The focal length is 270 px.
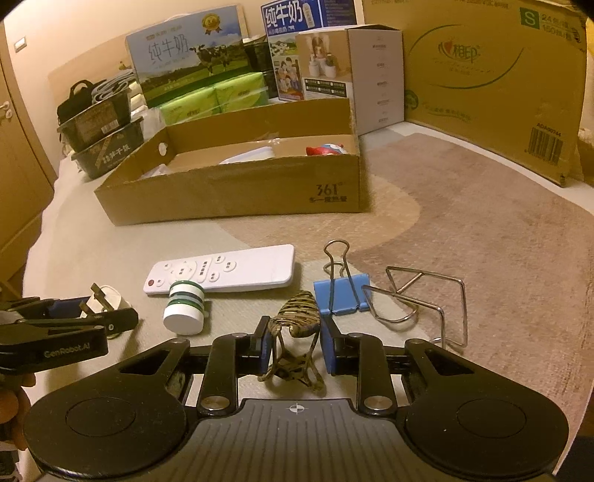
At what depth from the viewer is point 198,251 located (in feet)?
0.889

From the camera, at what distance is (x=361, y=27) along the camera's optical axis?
0.988ft

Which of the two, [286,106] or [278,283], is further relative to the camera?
[286,106]

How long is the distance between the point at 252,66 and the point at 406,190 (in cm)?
59.1

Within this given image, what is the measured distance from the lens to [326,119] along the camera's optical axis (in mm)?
402

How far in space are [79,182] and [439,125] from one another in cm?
84.4

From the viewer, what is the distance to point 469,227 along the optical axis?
24.0 cm

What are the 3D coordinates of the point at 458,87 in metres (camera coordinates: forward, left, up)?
(0.327, -0.257, 0.270)

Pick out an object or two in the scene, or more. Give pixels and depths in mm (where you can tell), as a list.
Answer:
- blue binder clip (342, 293): 196 mm
- white remote (223, 269): 223 mm
- open cardboard tray (230, 192): 276 mm
- camouflage braided cord (297, 319)
- small green-and-white bottle (184, 308): 187 mm

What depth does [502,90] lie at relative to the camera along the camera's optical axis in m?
0.266

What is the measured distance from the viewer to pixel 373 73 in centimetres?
35.9

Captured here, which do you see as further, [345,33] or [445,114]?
[445,114]

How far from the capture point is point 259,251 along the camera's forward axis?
0.227 meters

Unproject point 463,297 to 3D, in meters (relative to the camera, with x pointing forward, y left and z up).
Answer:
(0.189, -0.131, -0.033)

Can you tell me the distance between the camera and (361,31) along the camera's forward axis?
0.991ft

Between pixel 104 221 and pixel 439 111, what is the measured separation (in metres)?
0.583

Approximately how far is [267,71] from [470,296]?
2.395 ft

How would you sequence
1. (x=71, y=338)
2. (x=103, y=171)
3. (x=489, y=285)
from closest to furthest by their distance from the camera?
(x=71, y=338) < (x=489, y=285) < (x=103, y=171)
